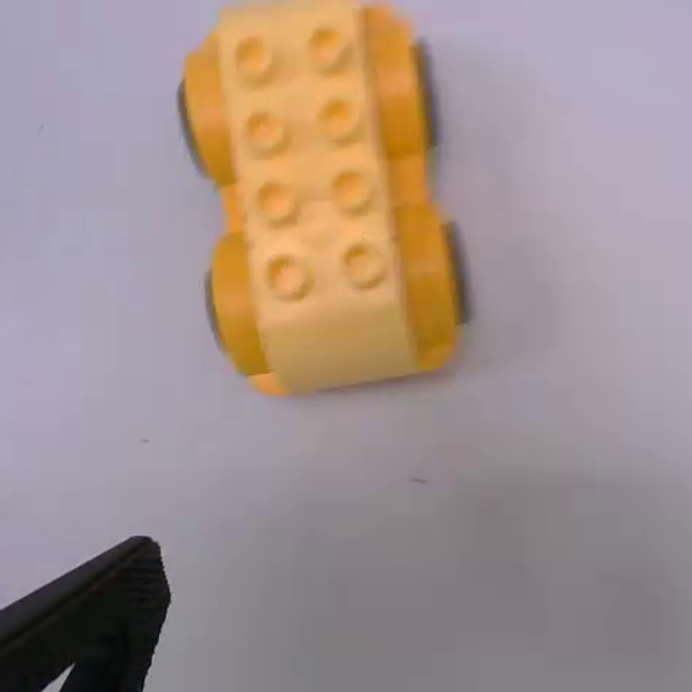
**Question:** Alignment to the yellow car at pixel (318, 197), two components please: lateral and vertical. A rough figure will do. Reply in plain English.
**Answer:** The offset is 3 centimeters to the left and 5 centimeters up.

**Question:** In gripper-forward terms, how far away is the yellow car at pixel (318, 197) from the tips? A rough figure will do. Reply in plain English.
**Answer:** 6 centimeters from the fingertips.

